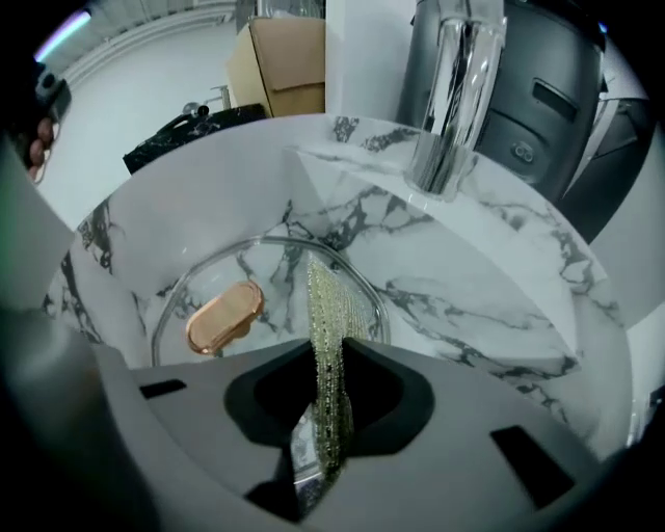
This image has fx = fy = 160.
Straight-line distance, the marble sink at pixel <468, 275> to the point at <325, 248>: 7.4 inches.
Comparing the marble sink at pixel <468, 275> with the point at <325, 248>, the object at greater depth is the point at <325, 248>.
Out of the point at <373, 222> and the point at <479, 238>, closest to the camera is the point at <479, 238>.
